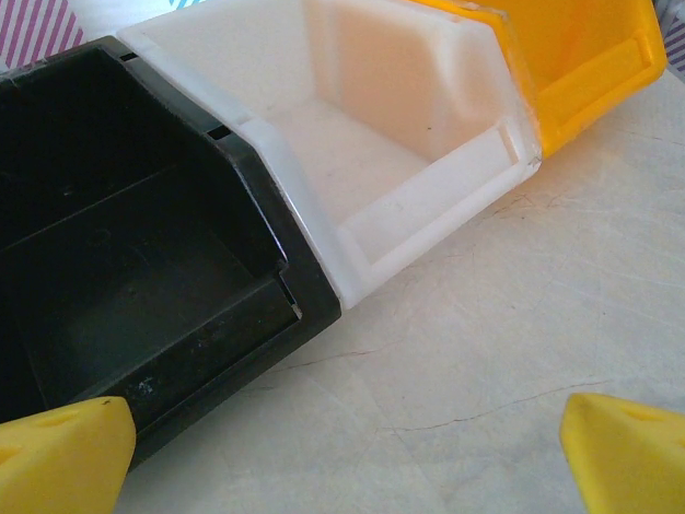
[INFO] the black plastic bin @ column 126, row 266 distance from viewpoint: 8.5 inches
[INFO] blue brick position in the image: not in frame
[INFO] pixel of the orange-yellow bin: column 575, row 47
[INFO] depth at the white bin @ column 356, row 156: 10.3 inches
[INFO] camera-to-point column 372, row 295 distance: 7.6 inches
